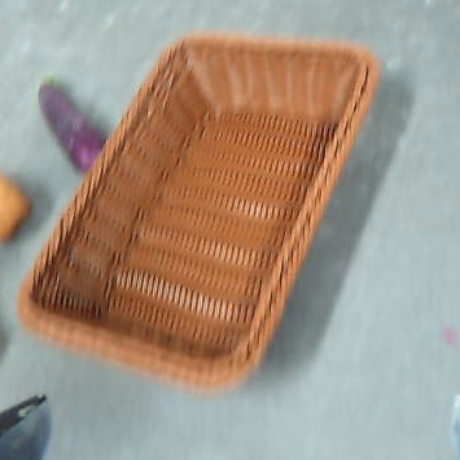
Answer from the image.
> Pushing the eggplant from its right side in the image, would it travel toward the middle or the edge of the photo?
the edge
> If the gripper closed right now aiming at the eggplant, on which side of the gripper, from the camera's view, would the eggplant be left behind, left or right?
left
